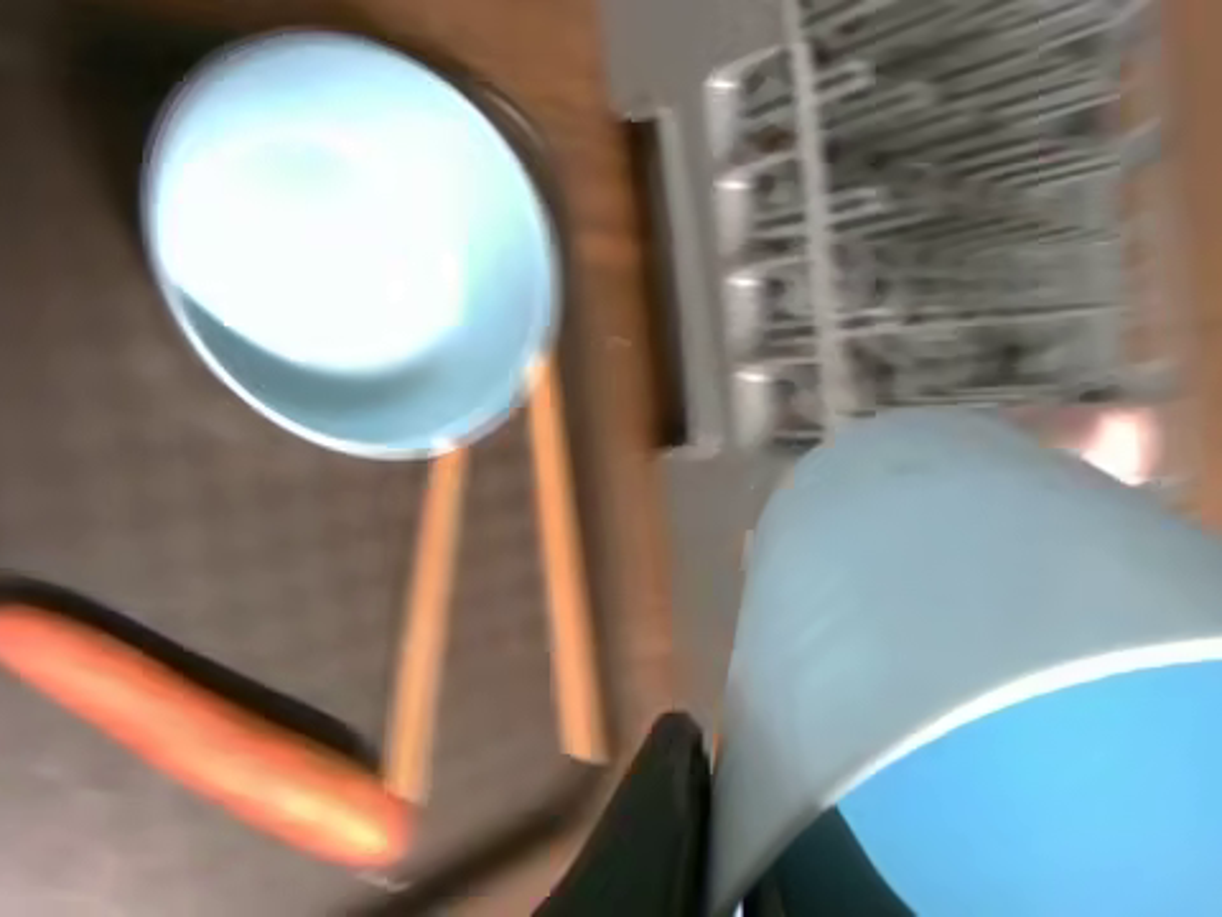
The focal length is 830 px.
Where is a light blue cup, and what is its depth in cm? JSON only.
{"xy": [352, 250], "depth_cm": 27.9}
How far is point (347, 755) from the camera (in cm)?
28.0
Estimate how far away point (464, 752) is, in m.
0.313
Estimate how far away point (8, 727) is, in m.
0.214
